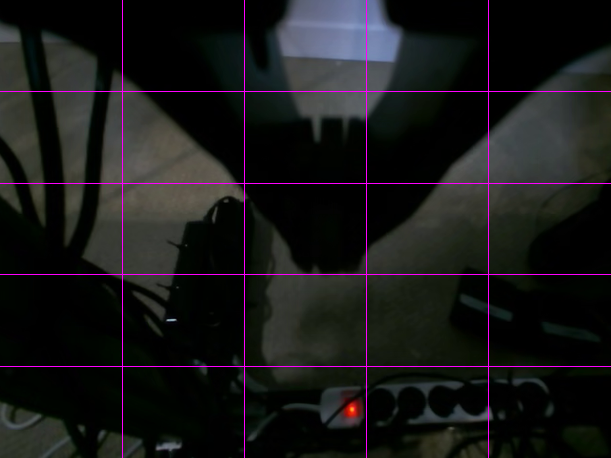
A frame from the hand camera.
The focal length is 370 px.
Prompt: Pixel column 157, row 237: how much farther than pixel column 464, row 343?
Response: I'd say 4.4 in.

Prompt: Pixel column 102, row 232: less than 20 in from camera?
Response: No.

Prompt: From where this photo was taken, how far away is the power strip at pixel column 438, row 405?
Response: Somewhere near 17.5 in.

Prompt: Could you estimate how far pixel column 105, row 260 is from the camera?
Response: Around 26.6 in.

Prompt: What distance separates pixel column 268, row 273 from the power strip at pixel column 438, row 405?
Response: About 13.3 in apart.

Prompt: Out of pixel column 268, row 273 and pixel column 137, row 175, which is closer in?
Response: Closer: pixel column 268, row 273

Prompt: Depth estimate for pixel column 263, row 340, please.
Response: Its depth is about 23.2 in.

